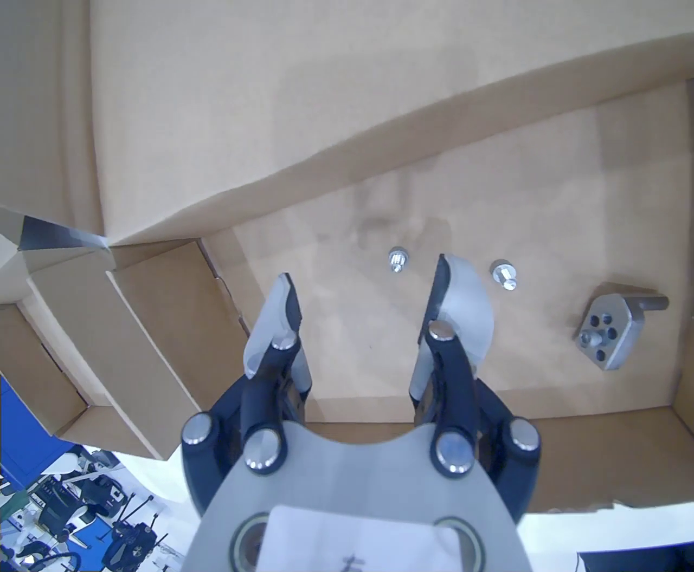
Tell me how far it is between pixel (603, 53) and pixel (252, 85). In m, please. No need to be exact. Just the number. 0.11
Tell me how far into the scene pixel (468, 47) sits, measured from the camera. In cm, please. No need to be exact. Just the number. 7
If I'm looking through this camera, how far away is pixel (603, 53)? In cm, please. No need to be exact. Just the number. 6
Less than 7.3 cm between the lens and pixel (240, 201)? No
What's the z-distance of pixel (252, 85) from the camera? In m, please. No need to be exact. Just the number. 0.09
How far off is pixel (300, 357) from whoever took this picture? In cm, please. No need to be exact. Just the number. 9
